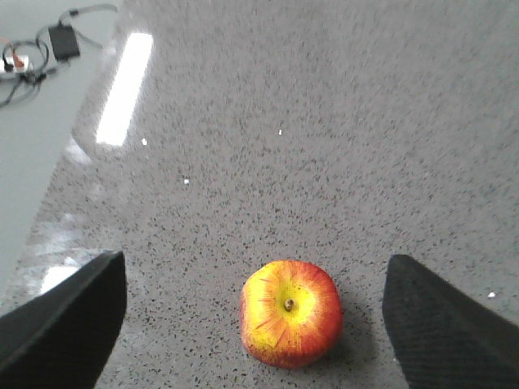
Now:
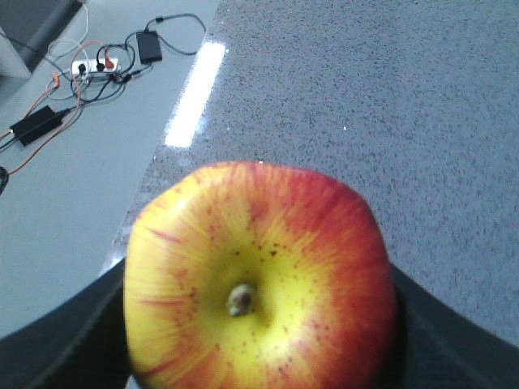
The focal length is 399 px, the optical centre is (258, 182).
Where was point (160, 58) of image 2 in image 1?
[78, 54]
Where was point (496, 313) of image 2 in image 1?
hidden
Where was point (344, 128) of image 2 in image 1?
[279, 132]
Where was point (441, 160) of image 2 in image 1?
[387, 161]
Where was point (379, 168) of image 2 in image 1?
[322, 177]
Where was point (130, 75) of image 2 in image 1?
[45, 74]
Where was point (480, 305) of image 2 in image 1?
hidden
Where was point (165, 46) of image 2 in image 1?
[83, 41]
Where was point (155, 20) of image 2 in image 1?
[68, 13]
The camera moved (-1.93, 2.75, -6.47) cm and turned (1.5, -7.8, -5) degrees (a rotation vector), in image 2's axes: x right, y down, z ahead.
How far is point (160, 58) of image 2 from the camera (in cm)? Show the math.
In image 1: (78, 54)
Lens distortion: small
Corrected for the turn = (78, 54) rotated by (-1.5, 7.8, 5) degrees = (152, 59)
Shift in x = 152 - 160 = -8 px, too small to triangulate
Depth ~ 189.8 cm
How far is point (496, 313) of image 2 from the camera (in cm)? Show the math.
In image 1: hidden, so can't triangulate
Depth ~ 34.7 cm
